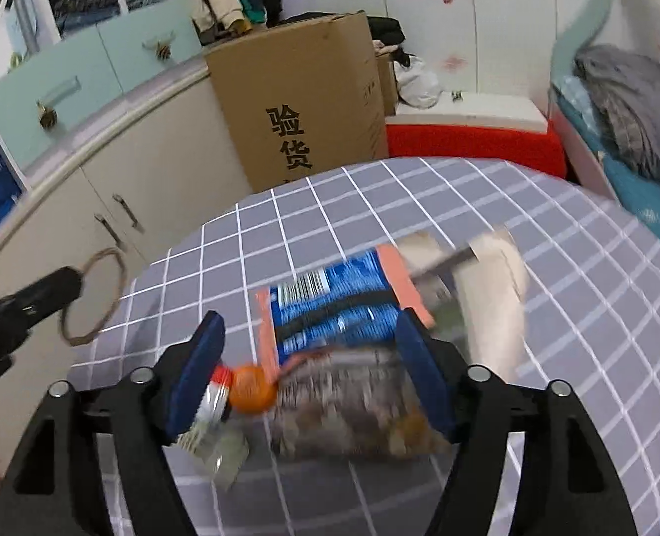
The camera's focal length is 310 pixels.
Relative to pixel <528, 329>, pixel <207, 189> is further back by 75 cm.
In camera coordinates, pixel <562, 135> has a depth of 93 cm.
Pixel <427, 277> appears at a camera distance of 16 cm.
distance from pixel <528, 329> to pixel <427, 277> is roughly 8 cm
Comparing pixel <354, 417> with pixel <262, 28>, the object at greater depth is pixel <262, 28>.
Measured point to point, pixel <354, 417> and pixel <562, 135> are 139 cm apart.
